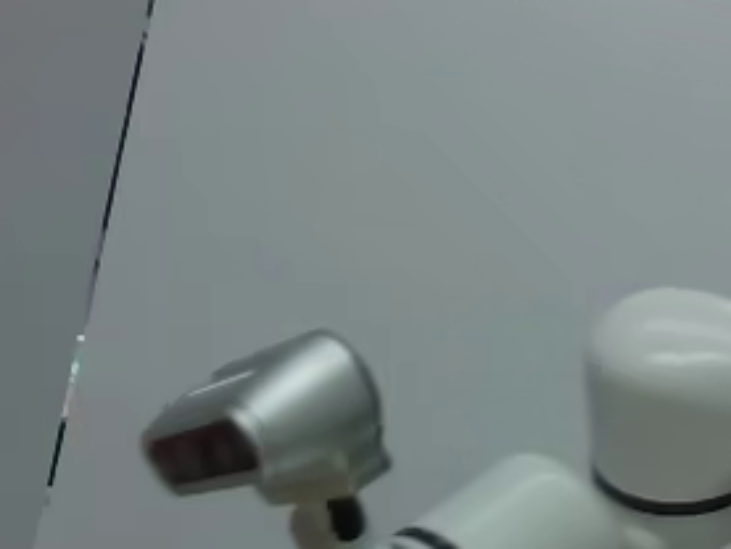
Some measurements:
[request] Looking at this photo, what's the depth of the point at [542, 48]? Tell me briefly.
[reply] 36.6 inches or so.
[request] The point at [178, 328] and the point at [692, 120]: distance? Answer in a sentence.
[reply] It comes to 12.1 inches.
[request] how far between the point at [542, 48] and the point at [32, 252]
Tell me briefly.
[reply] Roughly 12.1 inches in a straight line.
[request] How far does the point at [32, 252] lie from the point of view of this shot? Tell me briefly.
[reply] Approximately 34.4 inches.
